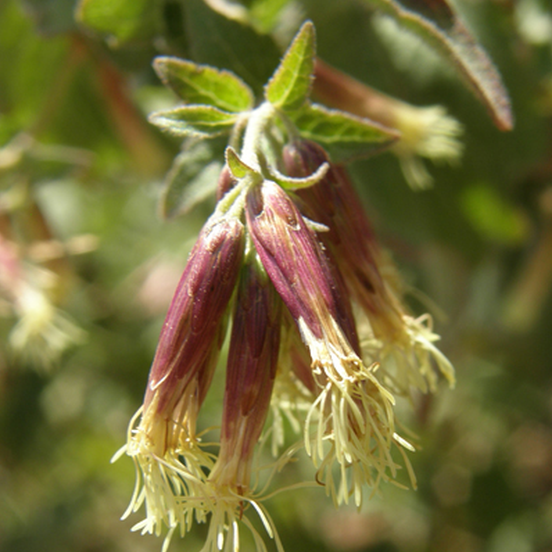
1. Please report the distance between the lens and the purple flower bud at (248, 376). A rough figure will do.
70 mm or so.
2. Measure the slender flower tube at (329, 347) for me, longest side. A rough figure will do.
Roughly 19 mm.
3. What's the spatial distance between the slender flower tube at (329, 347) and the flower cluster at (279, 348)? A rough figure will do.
It comes to 5 mm.
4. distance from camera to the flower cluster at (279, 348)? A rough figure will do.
Its depth is about 72 mm.
